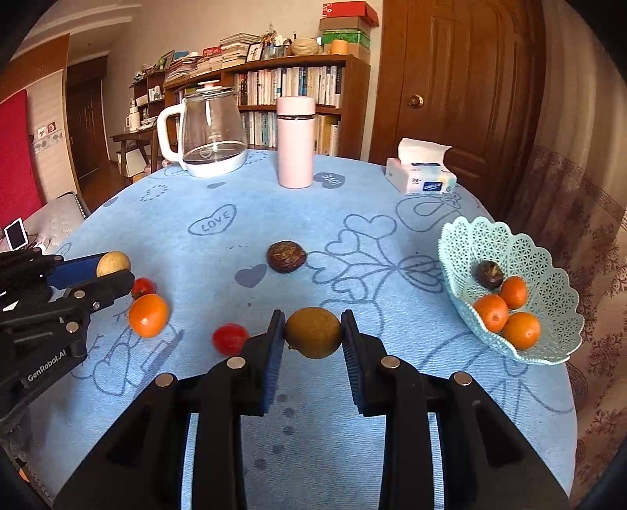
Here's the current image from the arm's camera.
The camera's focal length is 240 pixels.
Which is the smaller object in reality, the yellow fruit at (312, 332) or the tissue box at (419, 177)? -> yellow fruit
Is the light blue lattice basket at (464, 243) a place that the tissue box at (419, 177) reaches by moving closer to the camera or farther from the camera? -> closer
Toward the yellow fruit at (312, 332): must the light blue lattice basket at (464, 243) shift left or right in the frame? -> left
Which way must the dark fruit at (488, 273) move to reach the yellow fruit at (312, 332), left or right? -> left
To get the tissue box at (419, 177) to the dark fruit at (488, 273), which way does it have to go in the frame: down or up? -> down
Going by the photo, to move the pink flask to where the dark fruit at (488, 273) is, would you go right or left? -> right
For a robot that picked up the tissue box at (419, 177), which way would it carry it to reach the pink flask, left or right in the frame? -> left
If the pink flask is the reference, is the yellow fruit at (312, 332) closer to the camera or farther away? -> closer
